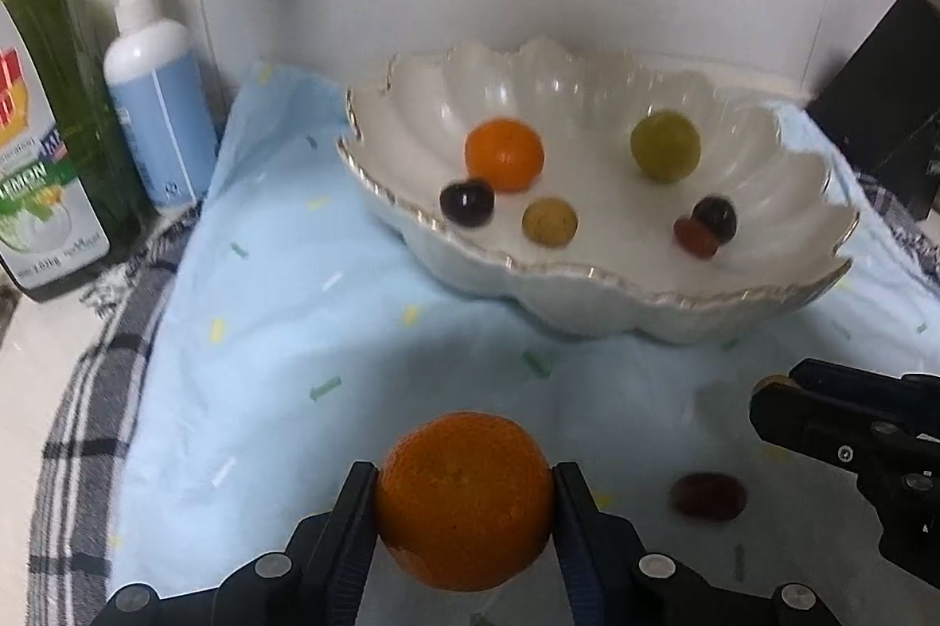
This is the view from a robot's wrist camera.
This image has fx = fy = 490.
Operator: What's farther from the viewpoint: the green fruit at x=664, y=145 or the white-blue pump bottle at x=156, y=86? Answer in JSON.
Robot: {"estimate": "green fruit"}
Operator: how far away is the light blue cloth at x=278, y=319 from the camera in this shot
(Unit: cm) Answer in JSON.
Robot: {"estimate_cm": 22.2}
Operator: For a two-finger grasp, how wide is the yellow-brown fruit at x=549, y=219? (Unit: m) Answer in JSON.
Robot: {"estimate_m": 0.027}
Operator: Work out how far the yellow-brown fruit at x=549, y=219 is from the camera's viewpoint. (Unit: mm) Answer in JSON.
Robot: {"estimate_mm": 236}
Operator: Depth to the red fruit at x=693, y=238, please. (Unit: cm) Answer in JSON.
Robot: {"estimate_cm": 24.6}
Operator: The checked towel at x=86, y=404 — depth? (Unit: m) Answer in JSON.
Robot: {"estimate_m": 0.182}
